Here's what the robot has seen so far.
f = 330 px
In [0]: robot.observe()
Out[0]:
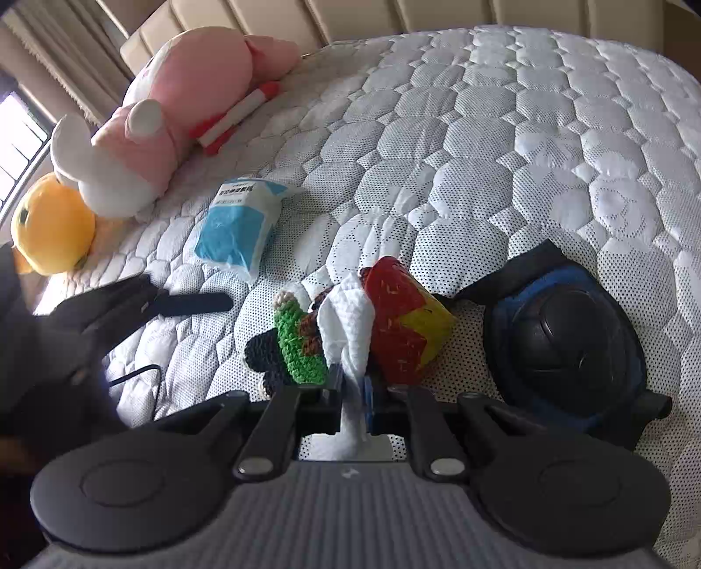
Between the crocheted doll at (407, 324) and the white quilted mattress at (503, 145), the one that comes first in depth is the crocheted doll.
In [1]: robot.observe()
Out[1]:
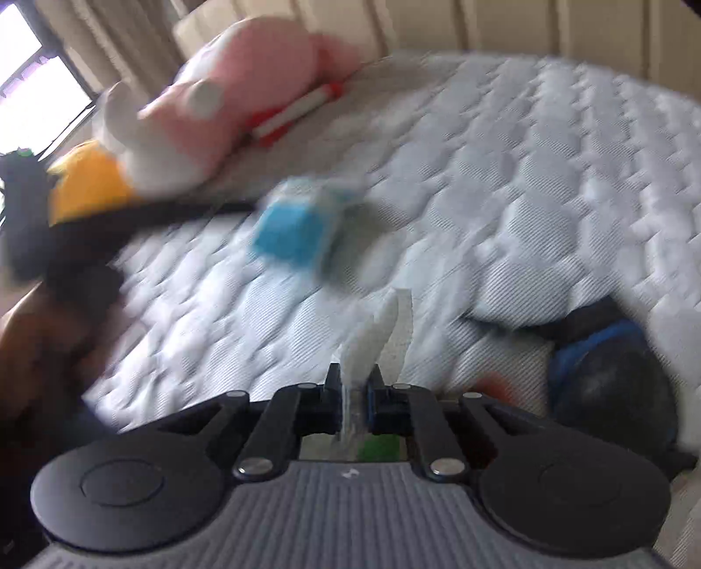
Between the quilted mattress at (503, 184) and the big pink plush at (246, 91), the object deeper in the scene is the big pink plush.
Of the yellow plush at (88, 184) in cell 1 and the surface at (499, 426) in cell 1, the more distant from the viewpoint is the yellow plush at (88, 184) in cell 1.
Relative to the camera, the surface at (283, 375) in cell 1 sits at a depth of 24.2 cm.
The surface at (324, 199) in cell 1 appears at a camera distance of 28.3 cm.
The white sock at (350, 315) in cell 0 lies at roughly 12.0 cm from the camera.
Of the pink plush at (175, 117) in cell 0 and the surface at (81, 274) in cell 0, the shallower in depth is the pink plush at (175, 117) in cell 0.
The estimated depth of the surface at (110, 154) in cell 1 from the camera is 42.2 cm.
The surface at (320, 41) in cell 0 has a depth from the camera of 55.7 cm.
